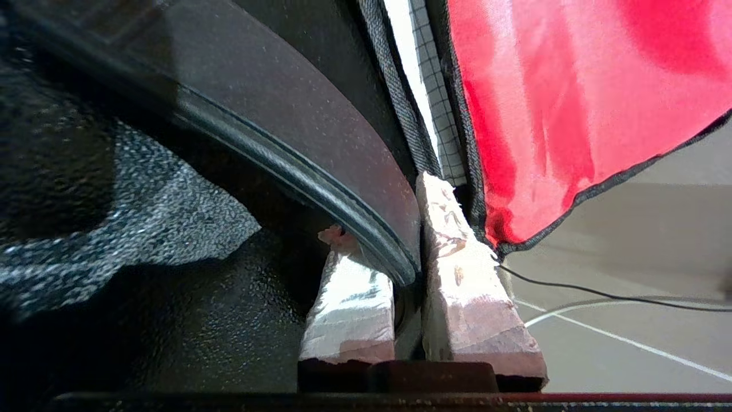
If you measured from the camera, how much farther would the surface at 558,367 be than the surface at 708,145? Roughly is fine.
0.35 m.

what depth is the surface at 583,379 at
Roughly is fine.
0.58 m.

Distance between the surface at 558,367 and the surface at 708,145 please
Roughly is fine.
0.48 m.

